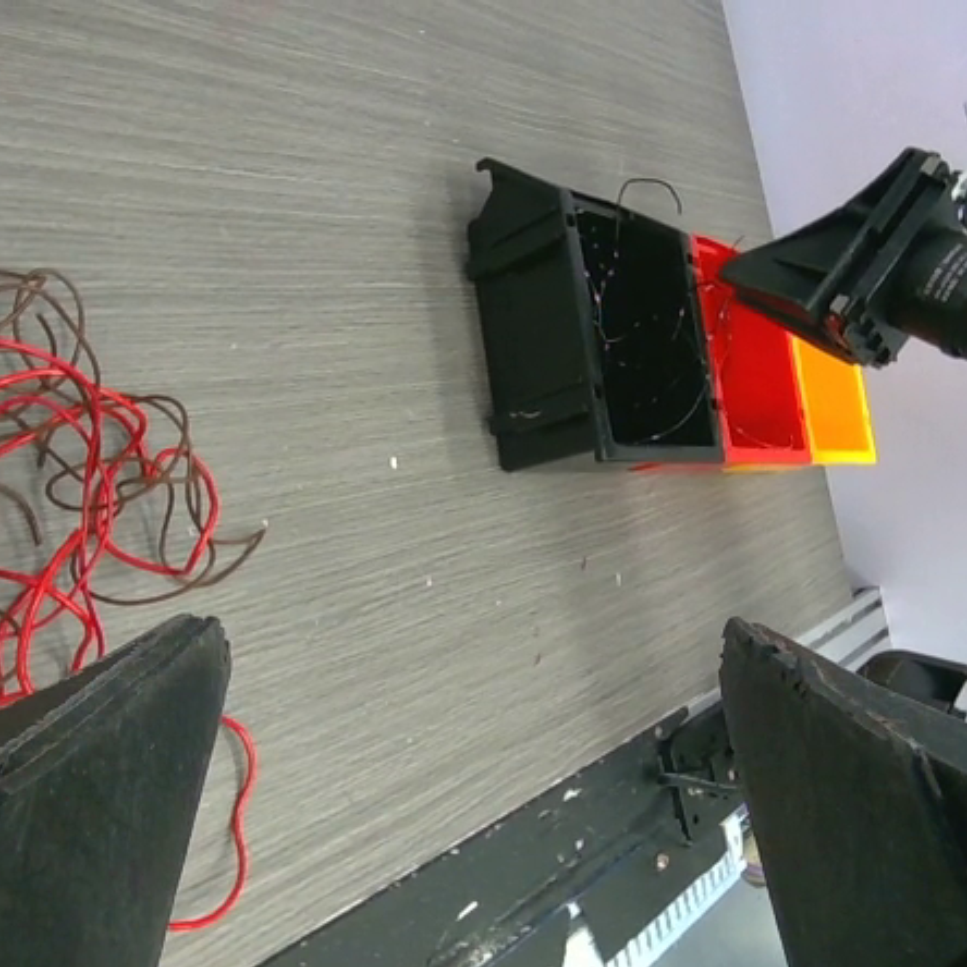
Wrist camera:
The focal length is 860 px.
Counting only the direction the gripper points, the black bin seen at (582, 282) is ahead of the jaw tips by 28.5 cm.
To reach the black bin, the hand has to go right.
